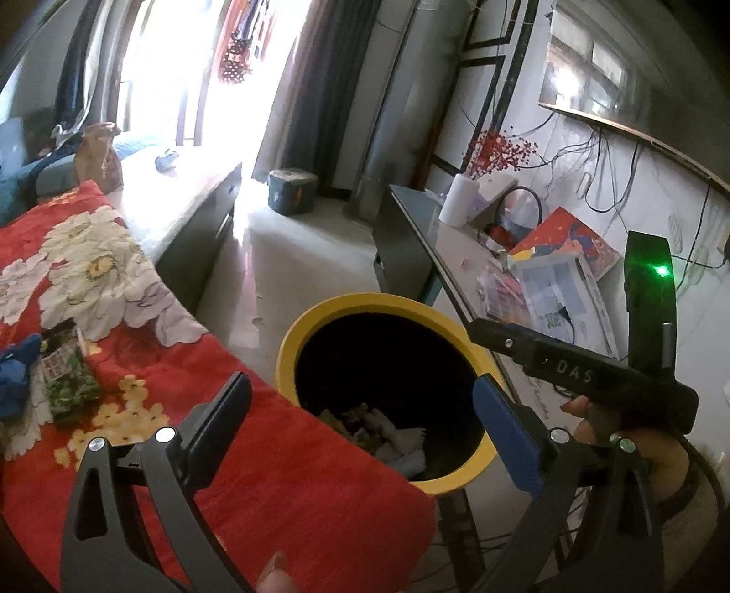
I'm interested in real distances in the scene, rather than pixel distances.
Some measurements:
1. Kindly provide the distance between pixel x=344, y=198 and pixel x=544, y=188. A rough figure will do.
156 centimetres
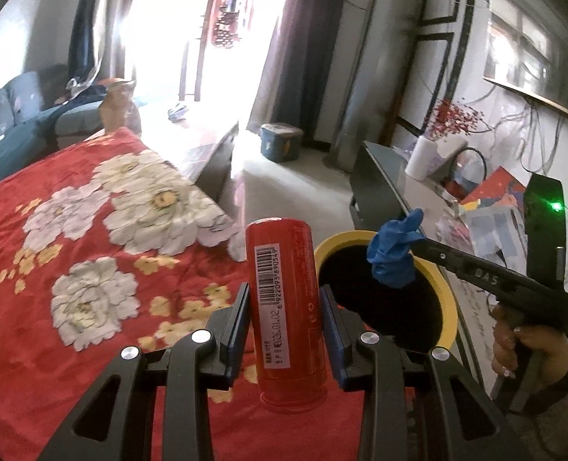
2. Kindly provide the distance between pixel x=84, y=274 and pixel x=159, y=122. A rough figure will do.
111 centimetres
